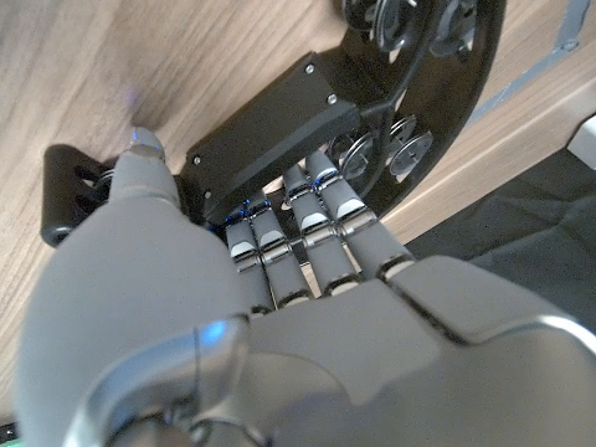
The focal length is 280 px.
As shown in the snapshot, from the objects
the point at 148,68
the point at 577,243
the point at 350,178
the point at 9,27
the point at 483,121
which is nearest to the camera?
the point at 9,27

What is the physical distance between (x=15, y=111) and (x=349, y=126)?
0.144 metres

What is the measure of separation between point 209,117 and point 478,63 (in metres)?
0.132

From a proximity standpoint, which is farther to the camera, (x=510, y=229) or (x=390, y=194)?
(x=510, y=229)

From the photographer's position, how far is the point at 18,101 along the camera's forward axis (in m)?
0.098

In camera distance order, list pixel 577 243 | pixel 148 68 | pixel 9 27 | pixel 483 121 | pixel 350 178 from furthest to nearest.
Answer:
pixel 577 243 > pixel 483 121 > pixel 350 178 > pixel 148 68 > pixel 9 27

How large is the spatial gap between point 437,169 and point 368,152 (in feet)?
0.617

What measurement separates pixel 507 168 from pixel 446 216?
0.100m

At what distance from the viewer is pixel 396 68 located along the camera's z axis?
0.128 meters

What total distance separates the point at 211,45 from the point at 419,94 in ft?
0.442

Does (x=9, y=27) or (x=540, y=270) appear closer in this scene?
(x=9, y=27)

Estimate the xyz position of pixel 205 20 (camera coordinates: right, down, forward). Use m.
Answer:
(-0.039, -0.077, 0.111)

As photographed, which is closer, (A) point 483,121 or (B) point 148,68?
(B) point 148,68

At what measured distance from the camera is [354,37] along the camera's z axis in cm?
14.1

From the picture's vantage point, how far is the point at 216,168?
141 mm

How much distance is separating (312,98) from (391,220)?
0.973 ft

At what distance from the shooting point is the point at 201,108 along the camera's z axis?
140 mm

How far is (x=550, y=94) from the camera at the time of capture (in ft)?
0.997

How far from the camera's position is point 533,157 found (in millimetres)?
437

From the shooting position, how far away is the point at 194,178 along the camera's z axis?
14.6cm

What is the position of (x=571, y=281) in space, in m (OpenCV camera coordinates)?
(0.356, 0.071, 0.419)

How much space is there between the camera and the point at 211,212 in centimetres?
13.5

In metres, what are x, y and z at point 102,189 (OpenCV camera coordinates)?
(-0.097, -0.016, 0.125)
